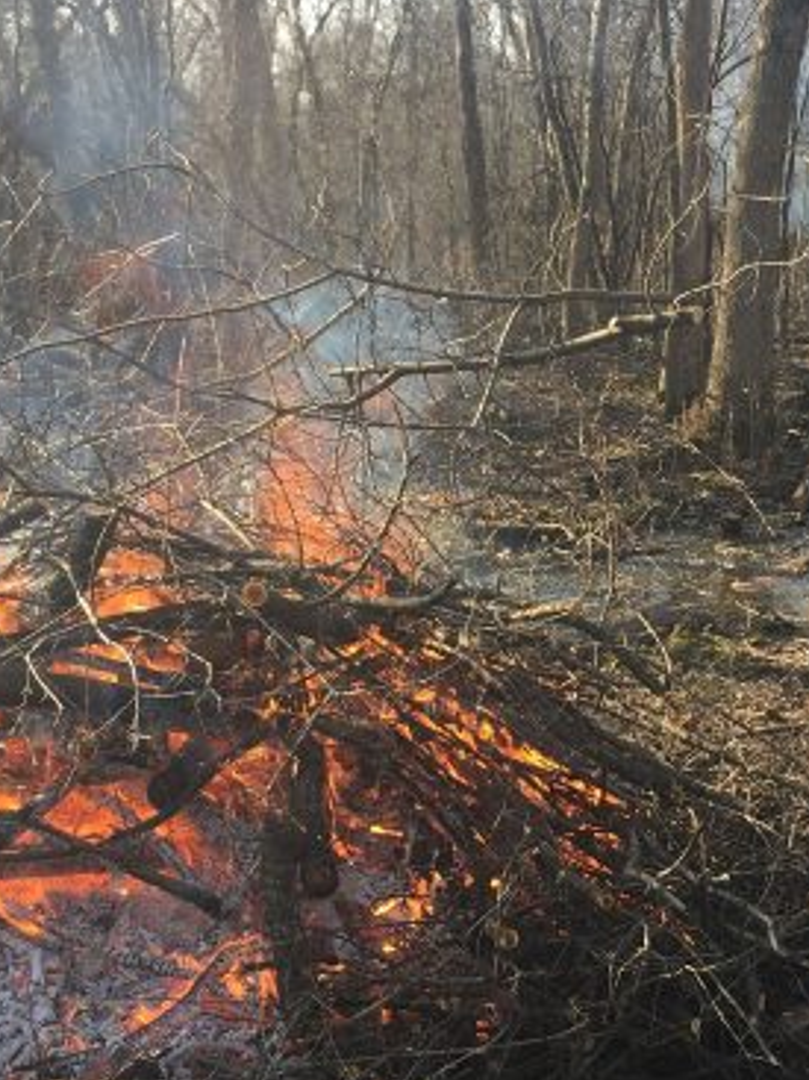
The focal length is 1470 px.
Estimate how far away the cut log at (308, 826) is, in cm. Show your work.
Edges: (302, 737), (318, 899)
Real span ≈ 35.9 cm
Span in the image = √((318 - 302)² + (899 - 737)²) = 163 px
Depth = focal length · real span / span in the image = 1470 · 35.9 / 163 = 323.8 cm
